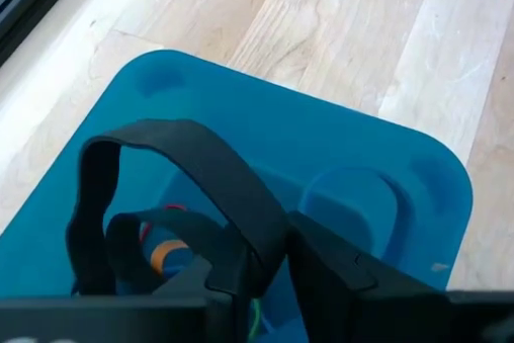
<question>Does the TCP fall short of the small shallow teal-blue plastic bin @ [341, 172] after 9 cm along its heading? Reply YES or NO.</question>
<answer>NO</answer>
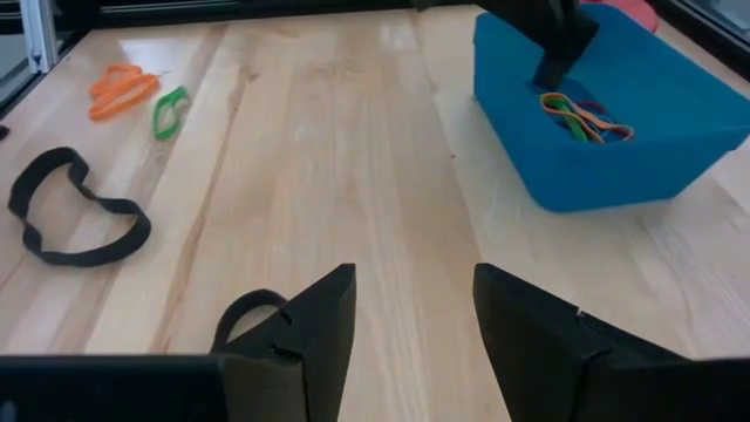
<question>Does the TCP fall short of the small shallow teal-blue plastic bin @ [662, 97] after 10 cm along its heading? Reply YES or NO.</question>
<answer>YES</answer>
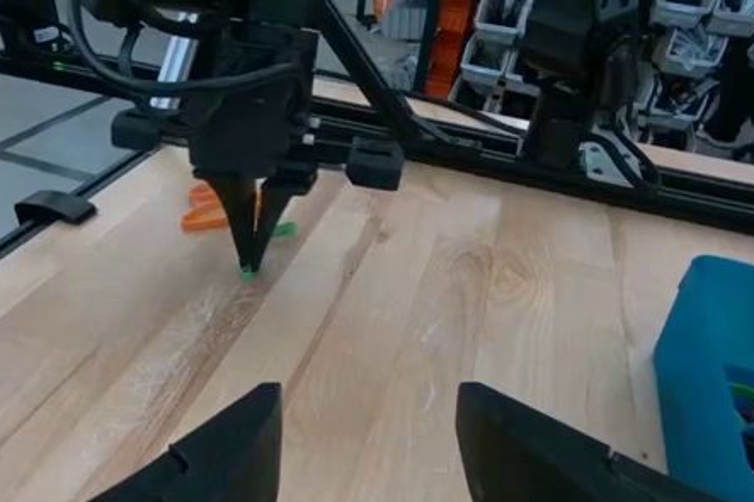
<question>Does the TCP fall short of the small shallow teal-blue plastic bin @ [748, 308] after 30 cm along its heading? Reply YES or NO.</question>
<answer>NO</answer>
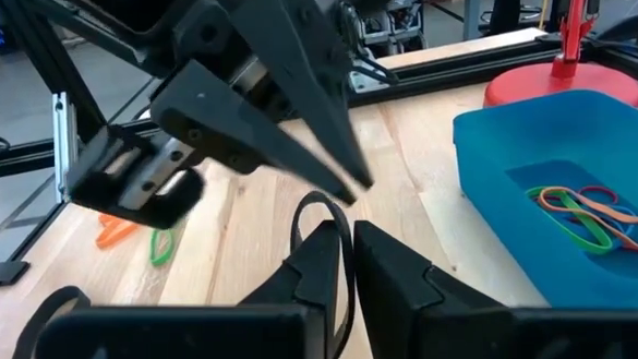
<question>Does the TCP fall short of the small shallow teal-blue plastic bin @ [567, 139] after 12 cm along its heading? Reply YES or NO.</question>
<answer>YES</answer>
